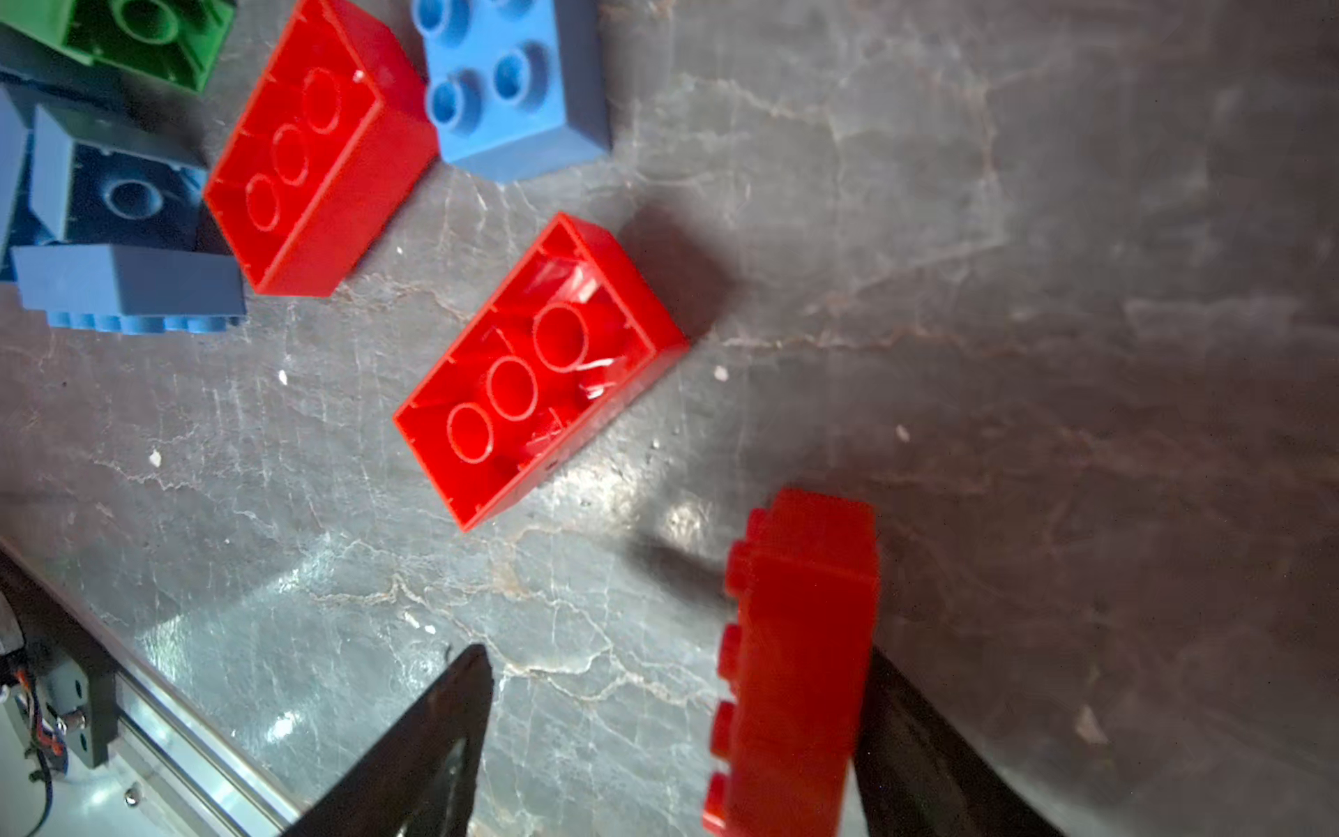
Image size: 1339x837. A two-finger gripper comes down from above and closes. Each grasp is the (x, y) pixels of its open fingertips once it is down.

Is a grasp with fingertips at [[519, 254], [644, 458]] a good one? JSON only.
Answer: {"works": true}

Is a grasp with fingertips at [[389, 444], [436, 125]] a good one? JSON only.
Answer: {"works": false, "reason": "misses"}

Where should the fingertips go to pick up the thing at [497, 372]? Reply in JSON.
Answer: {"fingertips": [[514, 529], [610, 194]]}

